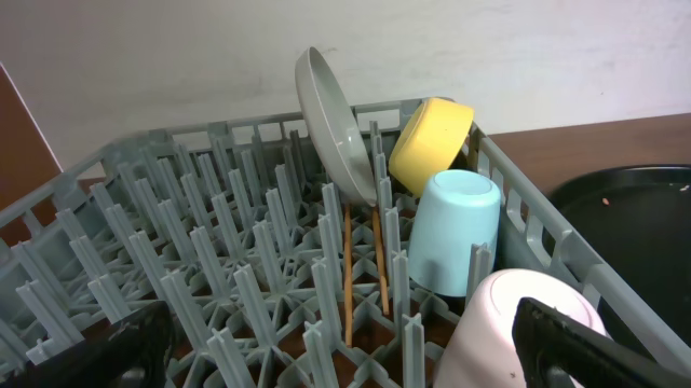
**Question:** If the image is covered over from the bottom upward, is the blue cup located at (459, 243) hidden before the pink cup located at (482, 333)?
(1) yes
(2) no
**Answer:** 2

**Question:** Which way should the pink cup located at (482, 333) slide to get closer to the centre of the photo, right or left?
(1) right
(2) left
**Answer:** 2

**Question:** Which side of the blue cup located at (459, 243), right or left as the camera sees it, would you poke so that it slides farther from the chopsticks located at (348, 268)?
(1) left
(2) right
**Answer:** 1

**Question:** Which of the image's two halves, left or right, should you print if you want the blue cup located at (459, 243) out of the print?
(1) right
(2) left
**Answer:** 2

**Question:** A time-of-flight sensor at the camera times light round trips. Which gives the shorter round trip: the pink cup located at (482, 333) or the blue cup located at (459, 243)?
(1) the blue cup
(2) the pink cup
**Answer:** 2

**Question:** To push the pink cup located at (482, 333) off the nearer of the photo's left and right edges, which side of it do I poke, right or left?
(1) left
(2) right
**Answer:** 1

